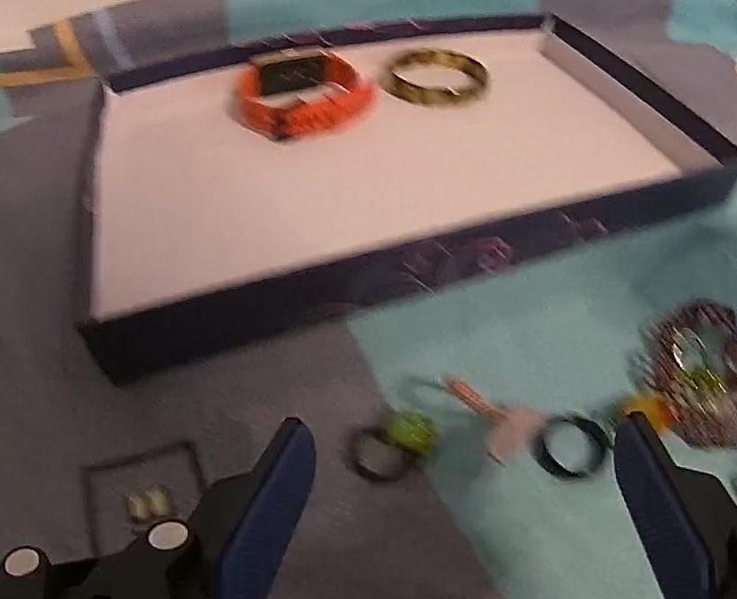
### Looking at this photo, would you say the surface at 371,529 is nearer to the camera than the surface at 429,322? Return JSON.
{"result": true}

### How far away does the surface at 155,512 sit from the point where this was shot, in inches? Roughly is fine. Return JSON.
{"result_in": 6}

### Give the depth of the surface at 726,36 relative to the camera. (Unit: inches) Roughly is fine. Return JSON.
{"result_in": 19}

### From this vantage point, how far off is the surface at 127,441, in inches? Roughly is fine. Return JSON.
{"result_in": 6}

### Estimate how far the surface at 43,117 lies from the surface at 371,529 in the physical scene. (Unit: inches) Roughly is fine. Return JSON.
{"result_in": 12}

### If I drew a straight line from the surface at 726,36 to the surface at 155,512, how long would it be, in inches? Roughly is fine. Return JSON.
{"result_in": 26}

